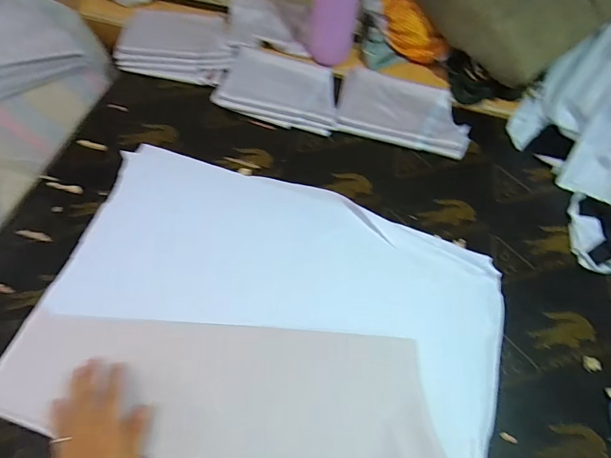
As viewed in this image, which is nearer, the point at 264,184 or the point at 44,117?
the point at 264,184

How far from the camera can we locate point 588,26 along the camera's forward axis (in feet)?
2.15

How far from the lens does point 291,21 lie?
0.84 metres

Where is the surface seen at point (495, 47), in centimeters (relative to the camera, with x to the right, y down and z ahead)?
(35.3, -33.8, 68.7)

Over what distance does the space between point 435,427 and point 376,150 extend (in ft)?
1.59

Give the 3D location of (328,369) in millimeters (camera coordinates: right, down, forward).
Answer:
(35, 214, 555)

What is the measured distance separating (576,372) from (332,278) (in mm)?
391

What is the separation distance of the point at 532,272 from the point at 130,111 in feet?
2.61

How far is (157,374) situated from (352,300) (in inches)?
12.62

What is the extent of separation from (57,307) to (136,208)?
0.19m

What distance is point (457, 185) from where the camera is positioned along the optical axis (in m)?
0.71

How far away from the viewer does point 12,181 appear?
70.3 centimetres

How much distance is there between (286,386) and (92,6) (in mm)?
985

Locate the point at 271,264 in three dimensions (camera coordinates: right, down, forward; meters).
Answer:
(-0.058, 0.060, 0.622)

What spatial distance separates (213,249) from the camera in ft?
2.05

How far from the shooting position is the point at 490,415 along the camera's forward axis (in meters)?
0.52

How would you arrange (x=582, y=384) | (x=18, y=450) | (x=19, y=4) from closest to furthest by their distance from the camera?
(x=18, y=450)
(x=582, y=384)
(x=19, y=4)

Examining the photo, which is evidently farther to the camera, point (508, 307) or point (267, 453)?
point (508, 307)

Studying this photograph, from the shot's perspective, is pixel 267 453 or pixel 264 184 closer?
pixel 267 453

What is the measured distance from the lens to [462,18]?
705mm

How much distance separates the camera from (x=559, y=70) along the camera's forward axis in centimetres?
72.5

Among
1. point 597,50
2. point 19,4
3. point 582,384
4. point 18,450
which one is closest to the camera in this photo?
point 18,450

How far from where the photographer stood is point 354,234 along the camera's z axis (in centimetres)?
59.8
